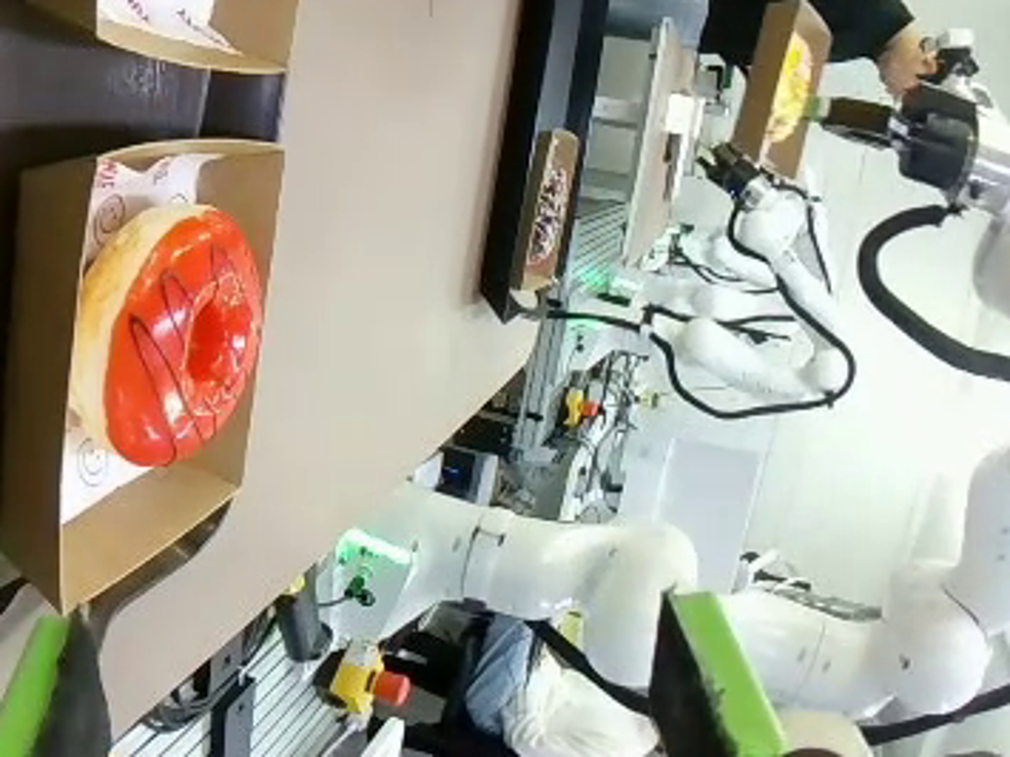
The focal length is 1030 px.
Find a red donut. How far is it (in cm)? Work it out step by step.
Pixel: (169, 294)
Edges: (166, 206), (166, 462)
Size in the image = 462 − 206 = 256 px
Real size ≈ 8.9 cm
Depth = focal length × real size ÷ size in the image = 1030 × 8.9 ÷ 256 = 35.8 cm
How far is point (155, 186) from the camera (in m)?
0.348
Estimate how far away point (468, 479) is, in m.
2.900
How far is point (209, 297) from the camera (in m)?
0.350
